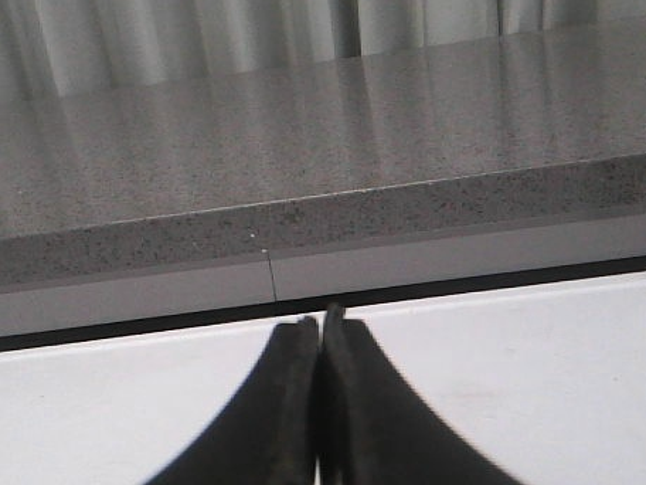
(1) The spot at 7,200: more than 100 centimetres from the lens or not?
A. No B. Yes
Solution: A. No
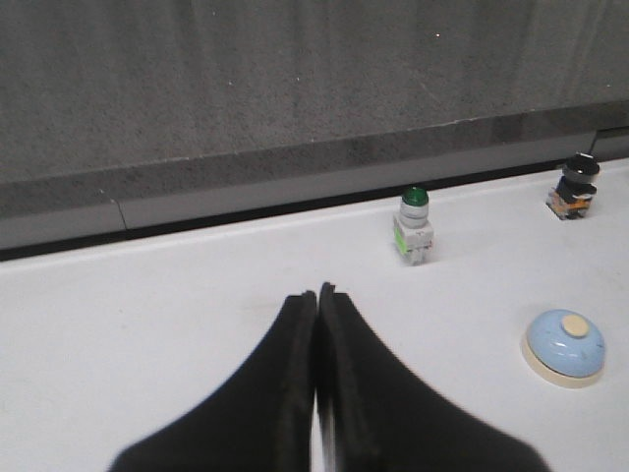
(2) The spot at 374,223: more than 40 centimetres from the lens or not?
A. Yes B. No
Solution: A. Yes
